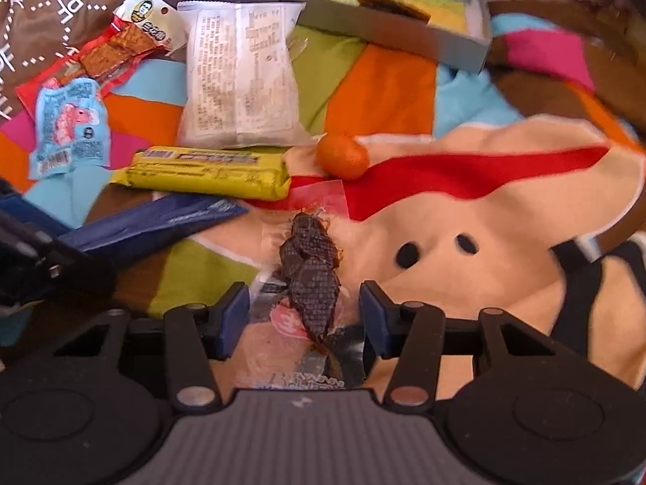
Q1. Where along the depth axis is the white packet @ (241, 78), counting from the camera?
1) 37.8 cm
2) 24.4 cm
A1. 2

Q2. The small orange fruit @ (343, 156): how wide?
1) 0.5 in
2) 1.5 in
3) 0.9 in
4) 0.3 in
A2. 2

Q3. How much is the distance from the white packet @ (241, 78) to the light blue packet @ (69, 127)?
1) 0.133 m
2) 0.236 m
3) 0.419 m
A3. 1

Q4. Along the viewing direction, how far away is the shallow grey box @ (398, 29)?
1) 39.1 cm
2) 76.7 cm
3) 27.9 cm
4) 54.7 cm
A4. 3

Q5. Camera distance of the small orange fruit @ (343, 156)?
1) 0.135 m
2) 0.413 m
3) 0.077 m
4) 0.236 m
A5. 4

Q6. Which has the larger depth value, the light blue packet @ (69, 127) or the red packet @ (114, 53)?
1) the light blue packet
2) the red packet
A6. 2

